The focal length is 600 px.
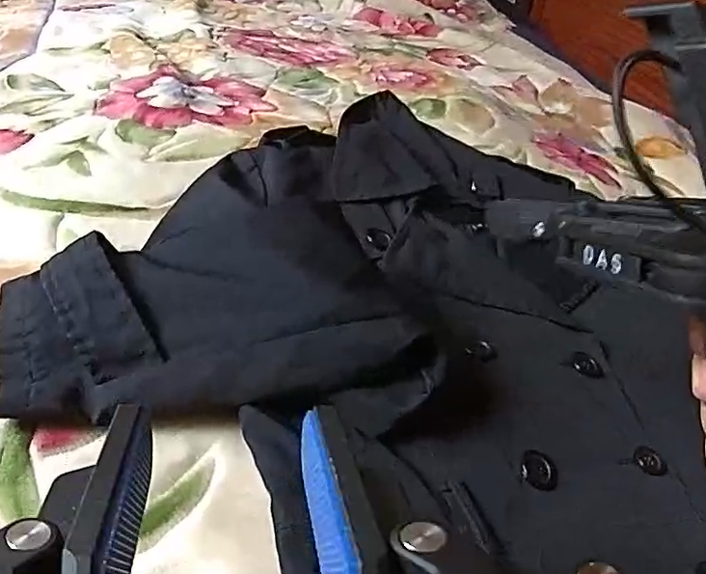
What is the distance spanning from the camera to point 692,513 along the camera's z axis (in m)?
0.291

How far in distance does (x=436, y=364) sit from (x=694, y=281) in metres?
0.131

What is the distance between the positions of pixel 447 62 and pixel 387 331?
81.5cm

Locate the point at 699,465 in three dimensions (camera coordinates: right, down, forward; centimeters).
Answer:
(23.0, 11.2, 32.6)

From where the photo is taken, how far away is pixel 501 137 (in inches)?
28.37

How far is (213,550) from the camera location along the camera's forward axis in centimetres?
22.9

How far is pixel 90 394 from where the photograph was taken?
25.2 centimetres

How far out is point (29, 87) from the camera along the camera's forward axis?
22.67 inches

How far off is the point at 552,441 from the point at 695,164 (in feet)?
2.120

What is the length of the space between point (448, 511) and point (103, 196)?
0.332 meters

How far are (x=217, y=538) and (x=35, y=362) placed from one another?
0.120m

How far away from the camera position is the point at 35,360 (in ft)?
0.828

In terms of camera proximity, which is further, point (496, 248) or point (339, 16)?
point (339, 16)

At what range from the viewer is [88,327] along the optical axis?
0.264 metres

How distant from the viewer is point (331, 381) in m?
0.278

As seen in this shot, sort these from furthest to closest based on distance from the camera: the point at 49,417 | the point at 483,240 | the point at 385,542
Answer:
the point at 483,240, the point at 49,417, the point at 385,542

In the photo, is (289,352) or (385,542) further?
(289,352)

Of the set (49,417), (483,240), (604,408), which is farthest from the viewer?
(483,240)

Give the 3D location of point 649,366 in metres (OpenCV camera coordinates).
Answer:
(0.224, 0.058, 0.403)

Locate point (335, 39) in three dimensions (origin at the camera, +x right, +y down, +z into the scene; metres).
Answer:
(-0.018, -0.431, 0.981)

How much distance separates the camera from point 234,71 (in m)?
0.725

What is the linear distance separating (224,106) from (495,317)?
390mm
